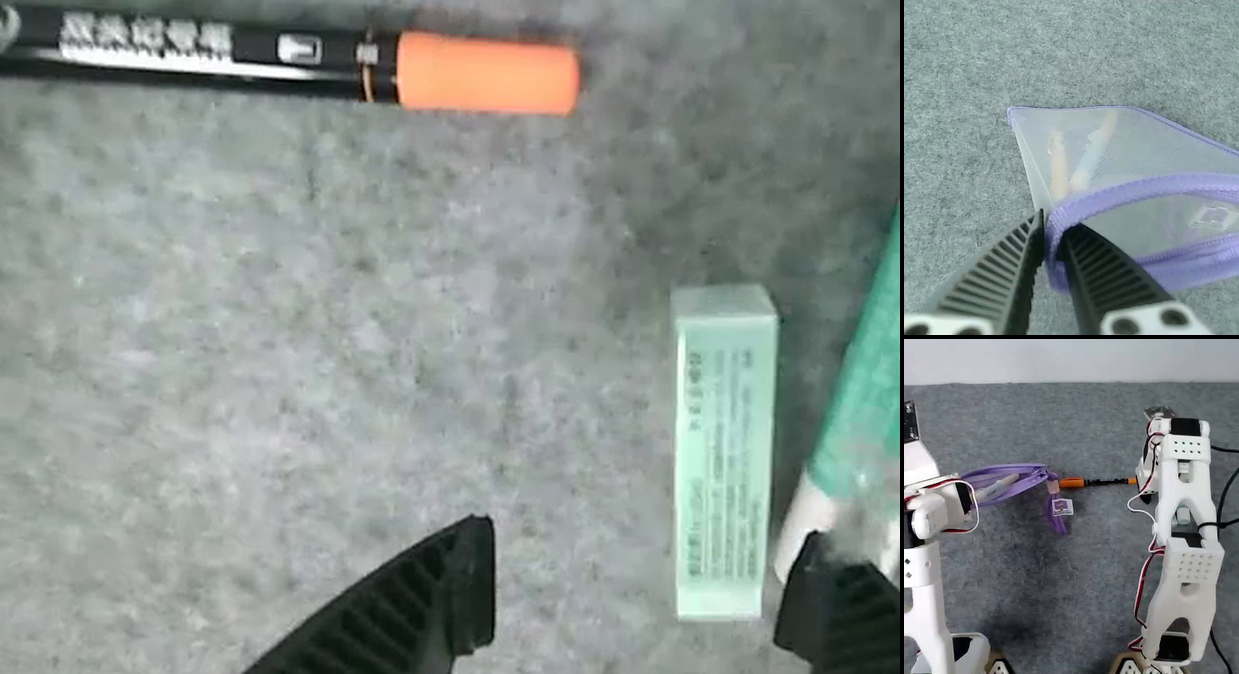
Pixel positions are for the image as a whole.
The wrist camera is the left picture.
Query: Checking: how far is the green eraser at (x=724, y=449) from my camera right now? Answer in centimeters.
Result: 14.7 centimeters, roughly.
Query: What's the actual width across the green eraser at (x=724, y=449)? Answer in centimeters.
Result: I'd say 1.7 centimeters.
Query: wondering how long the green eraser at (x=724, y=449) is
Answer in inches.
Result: About 2.4 inches.
